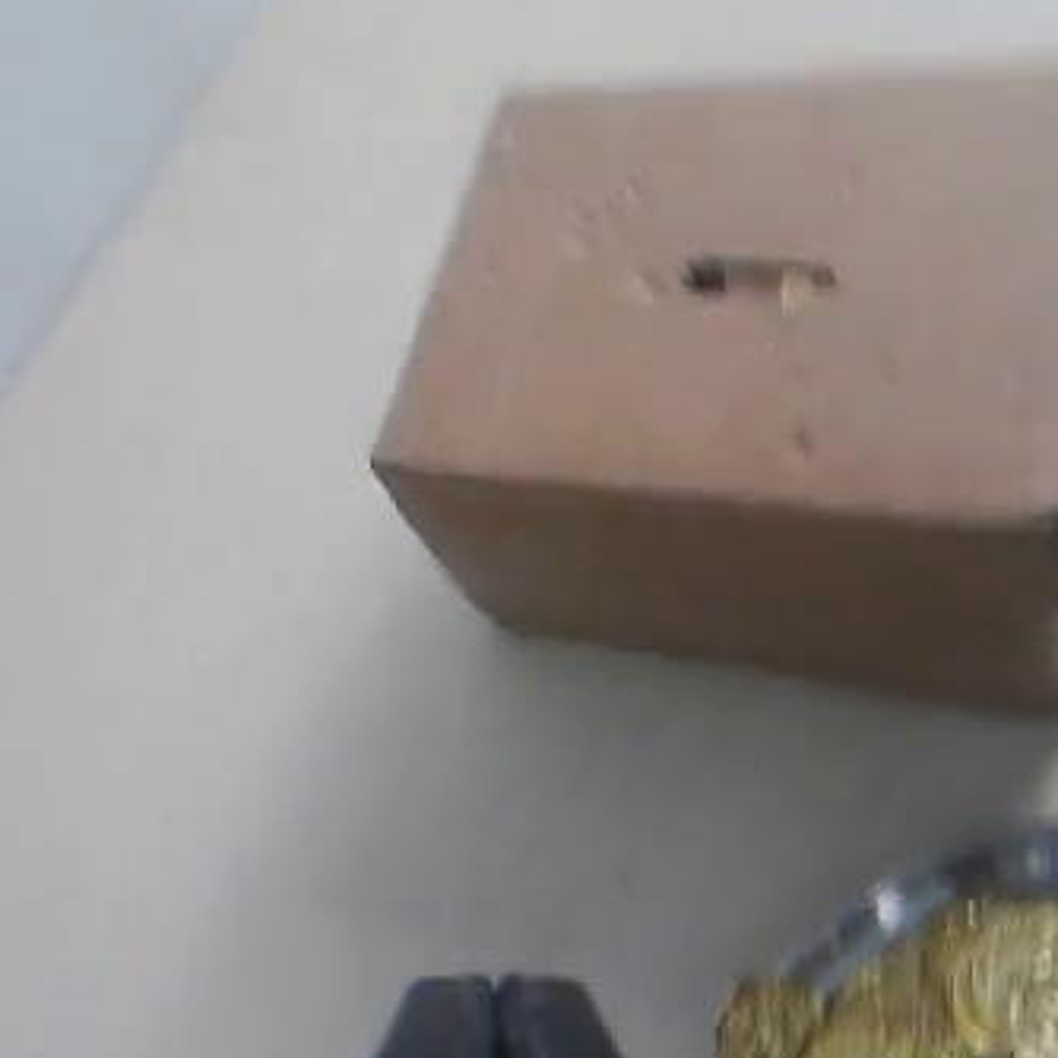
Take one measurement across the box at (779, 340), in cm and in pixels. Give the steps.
Physical size: about 16.9 cm
Endpoints: (727, 660), (822, 79)
Size in pixels = sqrt((822 - 727)^2 + (660 - 79)^2) = 589 px
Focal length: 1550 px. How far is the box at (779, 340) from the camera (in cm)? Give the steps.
Distance from the camera = focal length * physical size / size in pixels = 1550 * 16.9 / 589 = 44.5 cm
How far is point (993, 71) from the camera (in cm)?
42.2
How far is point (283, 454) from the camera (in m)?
0.619
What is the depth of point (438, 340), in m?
0.462
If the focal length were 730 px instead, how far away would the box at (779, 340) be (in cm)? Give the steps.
Distance from the camera = focal length * physical size / size in pixels = 730 * 16.9 / 589 = 20.9 cm
